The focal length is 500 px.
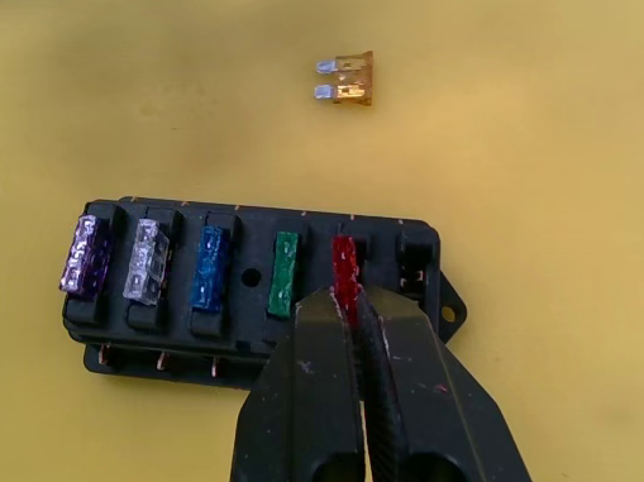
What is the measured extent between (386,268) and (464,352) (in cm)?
4.0

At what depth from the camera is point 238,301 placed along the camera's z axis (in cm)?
11.7

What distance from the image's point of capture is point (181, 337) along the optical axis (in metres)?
0.12

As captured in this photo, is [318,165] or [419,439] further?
[318,165]

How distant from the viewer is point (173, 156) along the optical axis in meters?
0.16

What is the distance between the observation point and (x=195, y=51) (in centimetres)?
17.5

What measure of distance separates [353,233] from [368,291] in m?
0.03

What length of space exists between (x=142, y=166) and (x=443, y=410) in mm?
131

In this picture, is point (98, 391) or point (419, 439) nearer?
point (419, 439)

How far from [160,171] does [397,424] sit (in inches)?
4.96

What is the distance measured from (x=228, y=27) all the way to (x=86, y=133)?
2.46 inches

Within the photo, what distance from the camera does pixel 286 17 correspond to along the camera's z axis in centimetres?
18.0

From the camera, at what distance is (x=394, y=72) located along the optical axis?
0.564ft

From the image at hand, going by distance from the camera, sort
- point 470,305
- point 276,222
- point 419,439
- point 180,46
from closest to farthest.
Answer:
point 419,439, point 276,222, point 470,305, point 180,46

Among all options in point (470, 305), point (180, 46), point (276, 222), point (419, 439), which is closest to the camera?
point (419, 439)

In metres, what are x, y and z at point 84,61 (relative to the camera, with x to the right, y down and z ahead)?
(-0.084, -0.064, 0.174)

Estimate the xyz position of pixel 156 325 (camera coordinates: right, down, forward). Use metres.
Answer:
(-0.038, 0.020, 0.113)

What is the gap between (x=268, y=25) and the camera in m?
0.18

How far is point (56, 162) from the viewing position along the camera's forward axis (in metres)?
0.16

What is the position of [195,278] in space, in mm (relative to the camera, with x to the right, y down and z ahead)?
(-29, 9, 114)

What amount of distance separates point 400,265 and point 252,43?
3.98 inches

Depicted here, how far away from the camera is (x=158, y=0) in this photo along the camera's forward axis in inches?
7.17

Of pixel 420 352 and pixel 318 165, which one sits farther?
pixel 318 165
